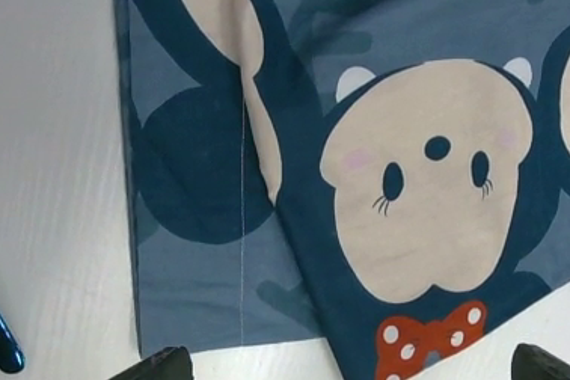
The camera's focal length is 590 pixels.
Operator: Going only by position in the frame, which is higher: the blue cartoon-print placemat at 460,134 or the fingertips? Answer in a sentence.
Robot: In the frame, the blue cartoon-print placemat at 460,134 appears higher than the fingertips.
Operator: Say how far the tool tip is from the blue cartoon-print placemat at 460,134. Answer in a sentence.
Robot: The Euclidean distance from the gripper fingertips to the blue cartoon-print placemat at 460,134 is 19.5 cm.
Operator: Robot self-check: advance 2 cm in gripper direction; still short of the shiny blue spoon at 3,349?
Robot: Yes
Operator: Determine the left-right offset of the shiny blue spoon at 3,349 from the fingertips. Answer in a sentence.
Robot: To line the gripper up with the shiny blue spoon at 3,349, it needs to move 15.0 cm to the left.
